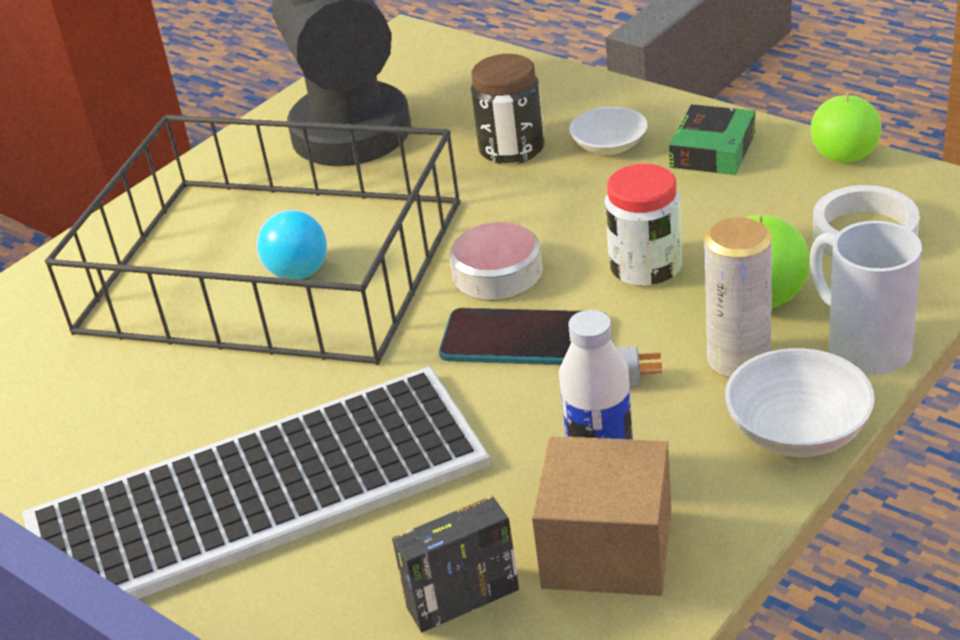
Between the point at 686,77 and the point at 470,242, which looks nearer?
the point at 470,242

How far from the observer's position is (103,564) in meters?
1.145

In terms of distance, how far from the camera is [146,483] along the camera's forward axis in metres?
1.212

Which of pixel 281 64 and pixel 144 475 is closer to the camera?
pixel 144 475

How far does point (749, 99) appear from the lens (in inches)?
125.10

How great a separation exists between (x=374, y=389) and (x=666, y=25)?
1856 millimetres

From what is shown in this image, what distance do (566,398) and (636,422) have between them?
13.1cm

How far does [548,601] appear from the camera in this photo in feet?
3.572

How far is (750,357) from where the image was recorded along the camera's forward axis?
1.238 m

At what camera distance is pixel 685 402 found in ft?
4.073

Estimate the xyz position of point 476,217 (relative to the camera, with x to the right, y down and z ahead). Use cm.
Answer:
(-0.3, -10.2, 149.1)

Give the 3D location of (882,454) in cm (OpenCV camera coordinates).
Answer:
(62.0, 20.7, 230.5)

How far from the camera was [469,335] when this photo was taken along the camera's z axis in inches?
52.38

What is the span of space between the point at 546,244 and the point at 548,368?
7.31 inches

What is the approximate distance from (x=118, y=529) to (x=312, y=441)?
0.170 meters

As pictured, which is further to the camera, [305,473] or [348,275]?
[348,275]

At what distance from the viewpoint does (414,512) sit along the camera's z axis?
117.6 centimetres
